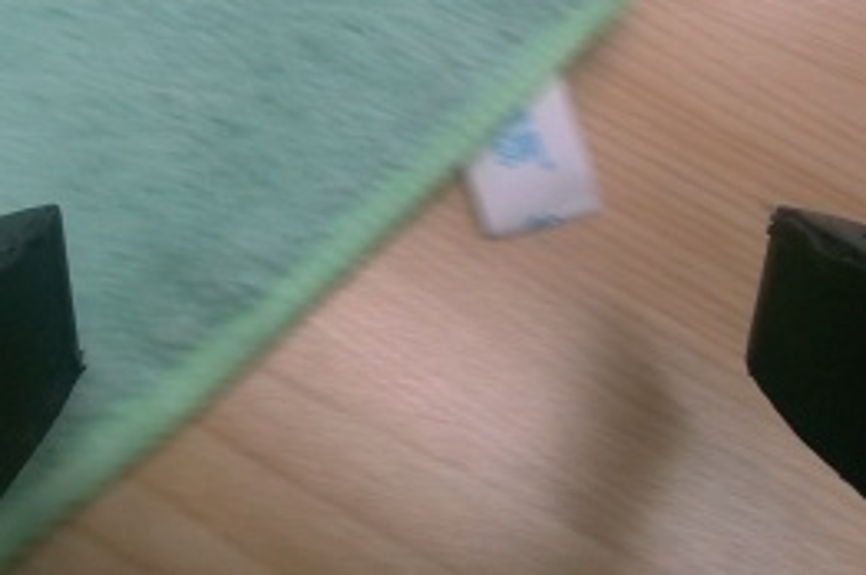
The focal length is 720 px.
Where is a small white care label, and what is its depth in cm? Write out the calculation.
Pixel: (533, 190)
Endpoints: (511, 119), (546, 226)
Span in the image = √((546 − 511)² + (226 − 119)²) = 113 px
Real span ≈ 2.1 cm
Depth = focal length × real span ÷ span in the image = 720 × 2.1 ÷ 113 = 13.4 cm
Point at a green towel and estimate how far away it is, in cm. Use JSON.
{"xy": [183, 14], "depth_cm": 13.0}
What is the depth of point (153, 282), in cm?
11.2
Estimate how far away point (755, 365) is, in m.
0.087
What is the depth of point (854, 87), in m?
0.138
